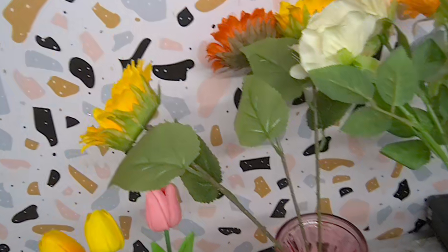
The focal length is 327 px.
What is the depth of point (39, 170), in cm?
48.0
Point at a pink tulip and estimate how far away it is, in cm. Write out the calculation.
Location: (164, 206)
Edges: (145, 213), (180, 203)
Size in the image = √((180 − 145)² + (213 − 203)²) = 36 px
True size ≈ 3.3 cm
Depth = focal length × true size / size in the image = 327 × 3.3 / 36 = 30.0 cm
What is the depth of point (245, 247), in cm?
60.5
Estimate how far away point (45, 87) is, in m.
0.43
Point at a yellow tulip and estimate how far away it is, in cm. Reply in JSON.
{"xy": [104, 234], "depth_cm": 30.5}
